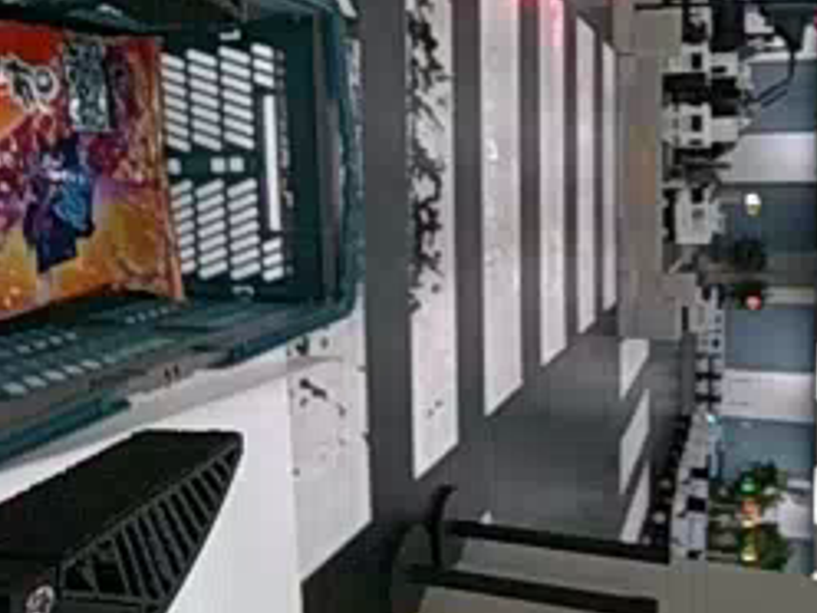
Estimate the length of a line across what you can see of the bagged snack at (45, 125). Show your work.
Physical size ≈ 14.7 cm
Endpoints: (43, 28), (49, 305)
Apparent size = √((49 − 43)² + (305 − 28)²) = 277 px
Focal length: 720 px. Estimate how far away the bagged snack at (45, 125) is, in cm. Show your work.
Depth = focal length × physical size / apparent size = 720 × 14.7 / 277 = 38.2 cm
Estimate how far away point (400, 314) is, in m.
2.495
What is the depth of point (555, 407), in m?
4.432
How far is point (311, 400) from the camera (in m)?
1.985
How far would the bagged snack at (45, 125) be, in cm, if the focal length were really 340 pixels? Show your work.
Depth = focal length × physical size / apparent size = 340 × 14.7 / 277 = 18.0 cm
